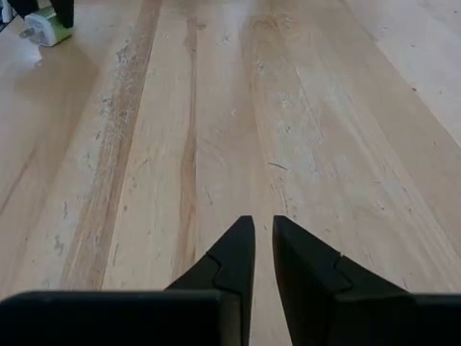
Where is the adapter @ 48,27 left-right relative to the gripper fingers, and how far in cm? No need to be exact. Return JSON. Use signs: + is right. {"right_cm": -20}
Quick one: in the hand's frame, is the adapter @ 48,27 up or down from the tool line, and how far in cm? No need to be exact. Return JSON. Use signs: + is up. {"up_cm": 9}
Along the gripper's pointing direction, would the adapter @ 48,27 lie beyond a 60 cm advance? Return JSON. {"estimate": false}
